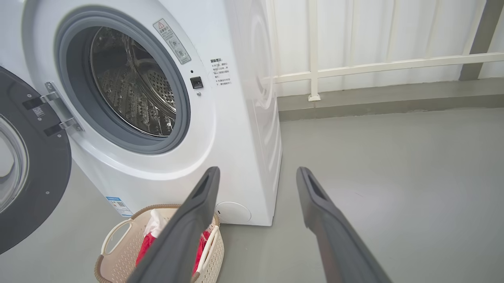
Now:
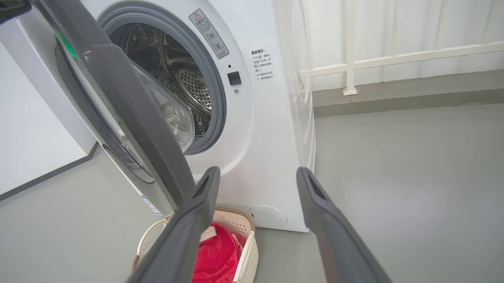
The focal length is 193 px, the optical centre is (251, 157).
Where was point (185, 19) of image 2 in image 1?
[149, 27]
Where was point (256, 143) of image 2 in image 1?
[218, 143]
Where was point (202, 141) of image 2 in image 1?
[167, 141]
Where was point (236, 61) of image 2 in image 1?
[197, 67]
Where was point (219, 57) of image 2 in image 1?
[182, 63]
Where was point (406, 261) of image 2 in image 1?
hidden
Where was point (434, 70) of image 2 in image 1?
[387, 80]
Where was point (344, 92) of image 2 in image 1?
[309, 98]
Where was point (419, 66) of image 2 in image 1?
[374, 76]
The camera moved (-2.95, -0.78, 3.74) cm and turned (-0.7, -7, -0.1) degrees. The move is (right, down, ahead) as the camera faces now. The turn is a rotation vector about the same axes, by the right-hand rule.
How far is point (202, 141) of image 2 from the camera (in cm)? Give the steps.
In image 1: (167, 141)
Lens distortion: small
With the camera's turn undone = (167, 141) rotated by (0.7, 7, 0.1) degrees = (194, 139)
Parallax in x = 194 - 202 = -8 px, too small to triangulate
Depth ≈ 46.8 cm
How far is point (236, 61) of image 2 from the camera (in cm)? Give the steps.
In image 1: (197, 67)
Lens distortion: small
With the camera's turn undone = (197, 67) rotated by (0.7, 7, 0.1) degrees = (222, 66)
Parallax in x = 222 - 236 = -14 px
Pixels from centre = 222 - 251 = -29 px
Depth = (focal length * move right - pixels from centre * move ahead) / parallax = (193 * (-2.95) - (-29) * 3.74) / (-14) = (-569.35 - (-108.46)) / (-14) = -460.89 / (-14) = 32.9 cm
